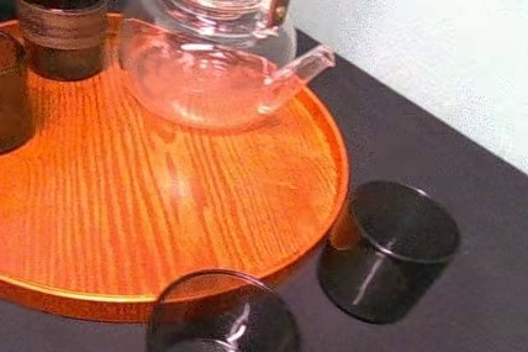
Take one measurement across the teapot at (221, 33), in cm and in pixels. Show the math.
Real size ≈ 13.3 cm
Edges: (120, 33), (295, 33)
Size in pixels = 295 − 120 = 175 px
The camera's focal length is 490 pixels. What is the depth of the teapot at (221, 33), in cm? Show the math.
Distance = focal length × real size / size in pixels = 490 × 13.3 / 175 = 37.2 cm
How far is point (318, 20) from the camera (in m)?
0.547
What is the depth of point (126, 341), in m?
0.255
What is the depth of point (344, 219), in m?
0.275
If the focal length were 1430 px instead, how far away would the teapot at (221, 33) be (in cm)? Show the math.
Distance = focal length × real size / size in pixels = 1430 × 13.3 / 175 = 108.7 cm
